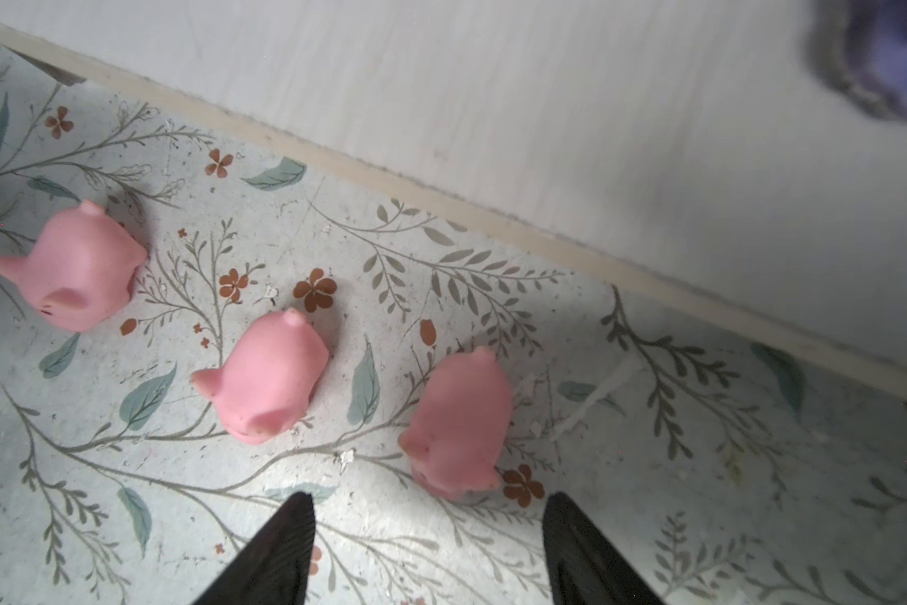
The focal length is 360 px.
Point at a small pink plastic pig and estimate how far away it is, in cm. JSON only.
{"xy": [73, 276], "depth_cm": 13.0}
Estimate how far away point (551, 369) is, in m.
0.13
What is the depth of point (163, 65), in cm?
8.3
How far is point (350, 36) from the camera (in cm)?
7.8
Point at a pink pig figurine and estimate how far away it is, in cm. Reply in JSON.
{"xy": [453, 439], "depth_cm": 10.8}
